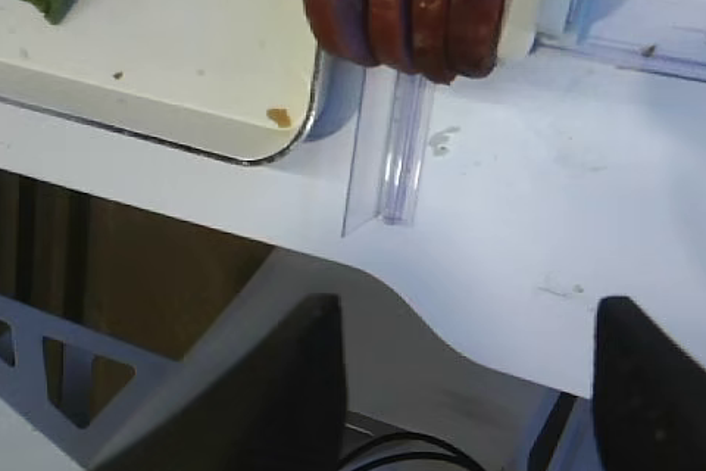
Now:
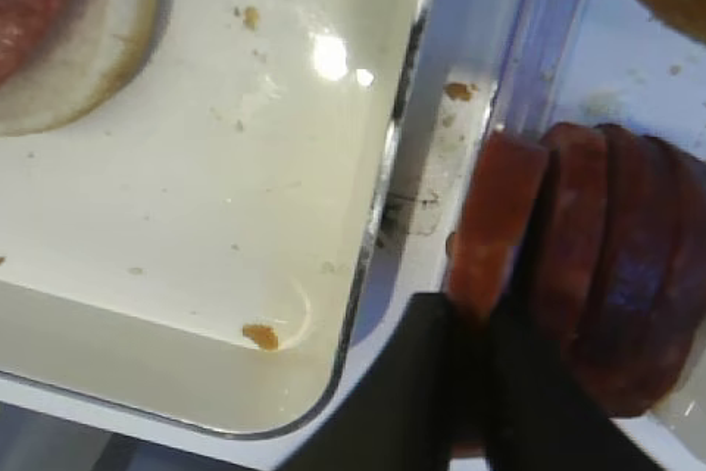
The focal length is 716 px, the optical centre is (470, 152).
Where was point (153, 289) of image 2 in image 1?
[211, 87]
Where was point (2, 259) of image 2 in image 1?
[120, 74]
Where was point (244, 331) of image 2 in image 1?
[268, 114]
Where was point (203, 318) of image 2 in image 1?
[242, 108]
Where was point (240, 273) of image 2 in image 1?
[265, 68]
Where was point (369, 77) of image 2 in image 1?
out of view
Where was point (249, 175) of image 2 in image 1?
out of view
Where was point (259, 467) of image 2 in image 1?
[281, 245]
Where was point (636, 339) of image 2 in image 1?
out of view
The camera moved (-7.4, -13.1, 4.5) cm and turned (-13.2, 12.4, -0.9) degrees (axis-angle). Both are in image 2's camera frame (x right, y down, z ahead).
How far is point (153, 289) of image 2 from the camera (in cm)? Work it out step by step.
In image 1: (211, 87)
Lens distortion: small
With the camera's turn undone = (211, 87) rotated by (13.2, -12.4, 0.9) degrees = (-1, -111)
Shift in y = -111 - 289 = -400 px
Pixels from centre = -111 - 152 = -263 px
Depth = (focal length * move down - pixels from centre * move ahead) / shift = (716 * (-13.1) - (-263) * 4.5) / (-400) = (-9379.6 - (-1183.5)) / (-400) = -8196.1 / (-400) = 20.5 cm
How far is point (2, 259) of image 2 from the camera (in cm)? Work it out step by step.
In image 1: (120, 74)
Lens distortion: small
With the camera's turn undone = (120, 74) rotated by (13.2, -12.4, 0.9) degrees = (-127, -136)
Shift in y = -136 - 259 = -395 px
Pixels from centre = -136 - 152 = -288 px
Depth = (focal length * move down - pixels from centre * move ahead) / shift = (716 * (-13.1) - (-288) * 4.5) / (-395) = (-9379.6 - (-1296)) / (-395) = -8083.6 / (-395) = 20.5 cm
